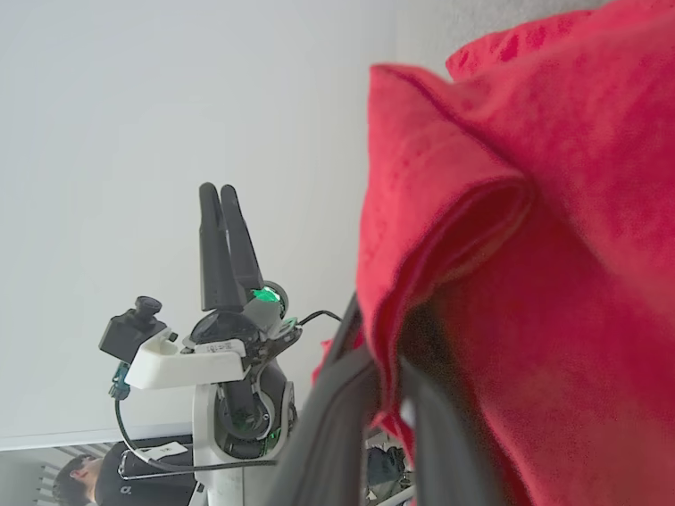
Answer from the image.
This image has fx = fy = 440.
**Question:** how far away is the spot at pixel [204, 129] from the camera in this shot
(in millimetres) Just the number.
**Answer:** 738

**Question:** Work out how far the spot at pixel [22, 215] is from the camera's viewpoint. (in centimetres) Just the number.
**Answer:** 75.8

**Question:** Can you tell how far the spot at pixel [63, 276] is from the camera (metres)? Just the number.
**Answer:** 0.785

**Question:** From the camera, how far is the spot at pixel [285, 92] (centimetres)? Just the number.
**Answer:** 73.1

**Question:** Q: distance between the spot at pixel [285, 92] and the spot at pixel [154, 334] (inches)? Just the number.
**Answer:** 20.5

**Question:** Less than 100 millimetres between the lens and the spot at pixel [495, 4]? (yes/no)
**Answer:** No.

